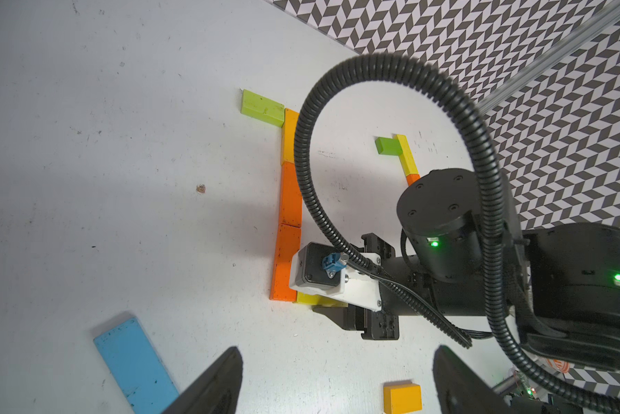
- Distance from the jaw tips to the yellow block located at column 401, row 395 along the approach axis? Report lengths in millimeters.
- Approximately 120 mm
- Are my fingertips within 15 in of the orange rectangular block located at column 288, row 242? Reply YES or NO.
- YES
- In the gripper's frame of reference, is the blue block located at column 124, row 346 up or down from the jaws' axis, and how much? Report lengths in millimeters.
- 96 mm down
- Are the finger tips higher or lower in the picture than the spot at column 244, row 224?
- Lower
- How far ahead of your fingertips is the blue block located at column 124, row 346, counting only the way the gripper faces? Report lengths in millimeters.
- Approximately 71 mm
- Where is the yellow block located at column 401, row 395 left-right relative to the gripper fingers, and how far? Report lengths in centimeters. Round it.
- 10 cm right
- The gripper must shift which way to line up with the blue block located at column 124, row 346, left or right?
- Left
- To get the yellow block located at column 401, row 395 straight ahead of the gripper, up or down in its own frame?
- Down
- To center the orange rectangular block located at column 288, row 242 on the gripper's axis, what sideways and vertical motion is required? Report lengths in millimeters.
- 48 mm left, 73 mm down
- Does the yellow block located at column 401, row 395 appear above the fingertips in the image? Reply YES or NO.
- NO
